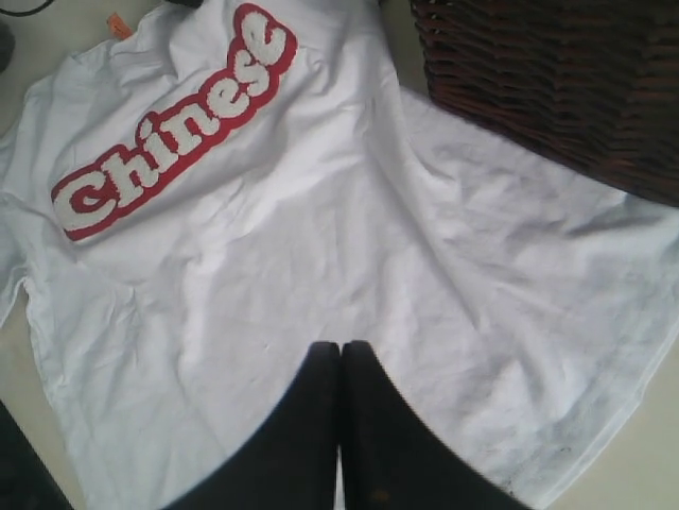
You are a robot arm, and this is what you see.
From where the picture was taken, the surface at (159, 372) is about 41.1 centimeters away.
From where the picture was taken, the surface at (327, 281) is about 40.3 centimeters away.
From where the picture was taken, the surface at (318, 324) is about 39.4 centimeters away.
From where the picture was taken, the surface at (414, 352) is about 36.6 centimeters away.
